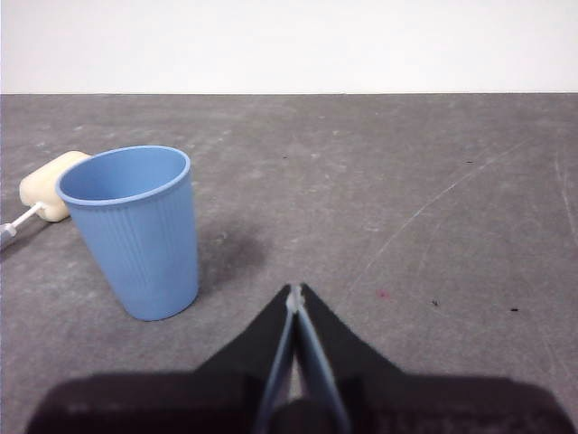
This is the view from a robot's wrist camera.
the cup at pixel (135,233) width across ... 0.069 metres
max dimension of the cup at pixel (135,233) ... 0.124 metres
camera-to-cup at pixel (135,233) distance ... 0.243 metres
